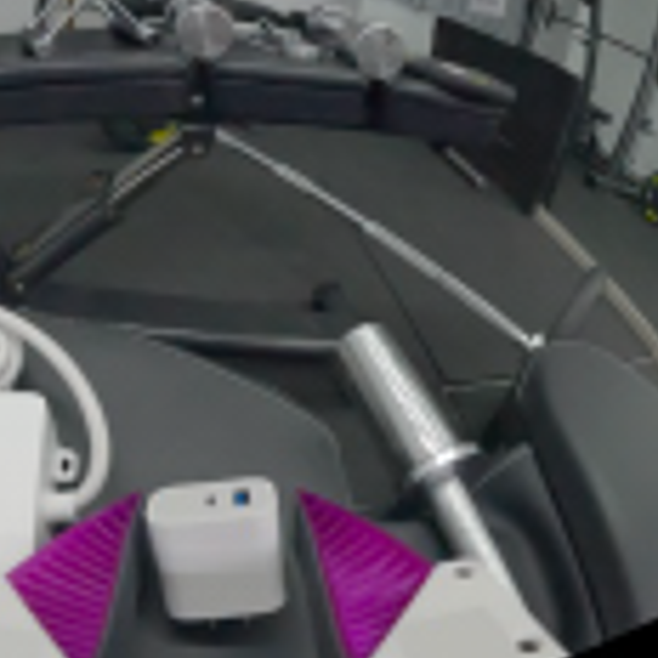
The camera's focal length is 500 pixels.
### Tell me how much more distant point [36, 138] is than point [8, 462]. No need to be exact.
About 1.4 m.

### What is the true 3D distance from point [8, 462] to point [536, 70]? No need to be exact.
Approximately 2.4 m.

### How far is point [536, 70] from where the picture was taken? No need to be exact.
1.9 m or so.

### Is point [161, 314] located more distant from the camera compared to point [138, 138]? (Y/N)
N.

